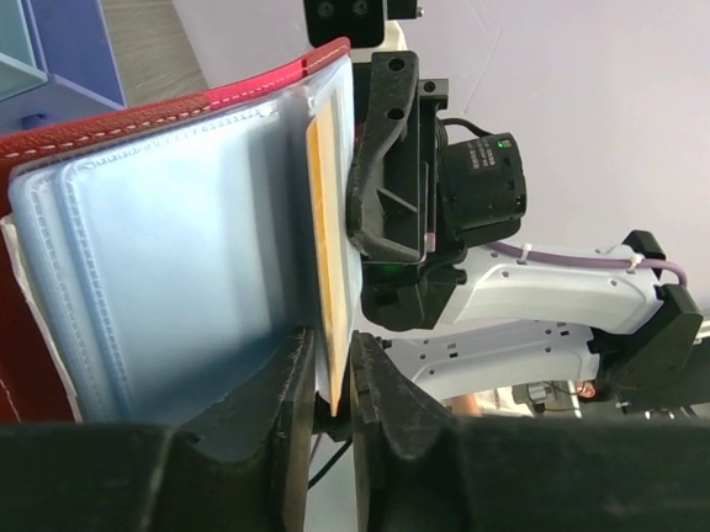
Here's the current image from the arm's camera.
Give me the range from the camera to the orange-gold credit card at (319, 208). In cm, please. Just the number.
12.9
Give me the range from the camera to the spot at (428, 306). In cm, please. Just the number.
39.4
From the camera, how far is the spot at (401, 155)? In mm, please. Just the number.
253
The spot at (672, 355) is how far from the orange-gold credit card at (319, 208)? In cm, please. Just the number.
44.6
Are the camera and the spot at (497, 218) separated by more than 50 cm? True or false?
False
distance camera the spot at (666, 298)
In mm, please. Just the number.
430
